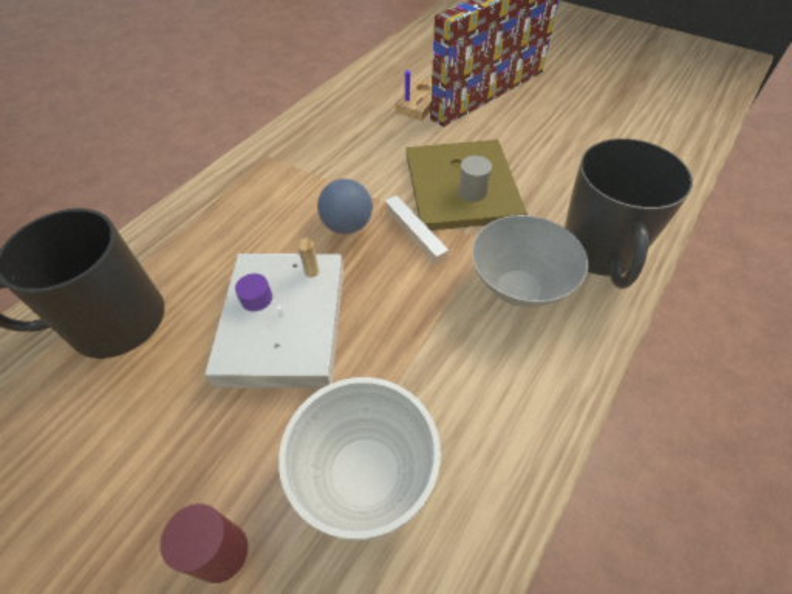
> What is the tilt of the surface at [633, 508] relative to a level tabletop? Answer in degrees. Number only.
0
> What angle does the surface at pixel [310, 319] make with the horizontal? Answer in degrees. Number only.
0
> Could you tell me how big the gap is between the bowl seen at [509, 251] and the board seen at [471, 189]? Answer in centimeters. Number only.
5
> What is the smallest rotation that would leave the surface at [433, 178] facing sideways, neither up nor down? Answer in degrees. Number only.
90
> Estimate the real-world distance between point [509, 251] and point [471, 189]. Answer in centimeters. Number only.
9
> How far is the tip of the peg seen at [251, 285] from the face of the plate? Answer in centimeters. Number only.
2
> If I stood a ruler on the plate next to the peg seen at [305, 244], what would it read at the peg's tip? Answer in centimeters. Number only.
4
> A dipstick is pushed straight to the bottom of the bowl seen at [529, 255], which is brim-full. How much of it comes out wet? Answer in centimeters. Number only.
5
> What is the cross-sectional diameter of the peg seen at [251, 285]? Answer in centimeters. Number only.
3
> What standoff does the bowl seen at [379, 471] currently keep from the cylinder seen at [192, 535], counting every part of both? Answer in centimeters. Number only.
4
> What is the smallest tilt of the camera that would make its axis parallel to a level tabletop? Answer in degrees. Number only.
54
